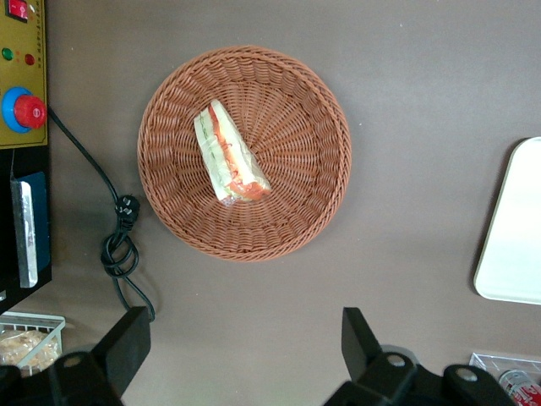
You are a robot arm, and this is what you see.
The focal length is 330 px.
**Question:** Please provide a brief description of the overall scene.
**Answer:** A grey surface holds a round woven basket containing a wrapped food item, with a white, flat, rounded-corner object to the right. A yellow and black control unit with a black cable stands on the left, and a white container with packaged contents sits at the lower left. Black gripper parts are visible along the bottom edge, near a red can at the lower right.

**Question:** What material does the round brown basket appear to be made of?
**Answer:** The basket appears to be made of woven wicker.

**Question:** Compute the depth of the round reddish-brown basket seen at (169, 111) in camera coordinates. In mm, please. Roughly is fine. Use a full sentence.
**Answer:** As far as I can tell, the round reddish-brown basket seen at (169, 111) is 457 mm from the camera.

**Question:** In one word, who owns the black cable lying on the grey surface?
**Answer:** Unknown

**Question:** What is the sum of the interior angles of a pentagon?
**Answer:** The interior angles of a pentagon sum to 540 degrees.

